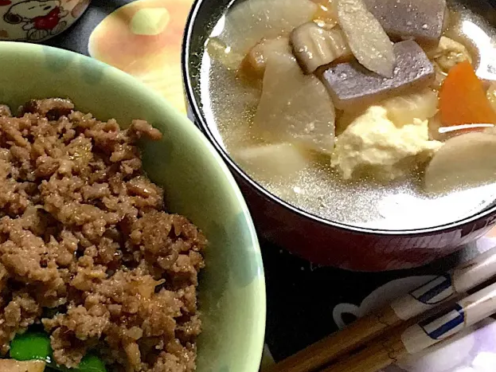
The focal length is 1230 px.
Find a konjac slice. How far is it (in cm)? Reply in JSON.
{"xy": [376, 85], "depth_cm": 40.9}
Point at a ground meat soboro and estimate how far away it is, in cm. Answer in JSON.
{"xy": [70, 240], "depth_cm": 35.5}
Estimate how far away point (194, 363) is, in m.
0.354
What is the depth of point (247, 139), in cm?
41.1
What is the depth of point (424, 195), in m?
0.402
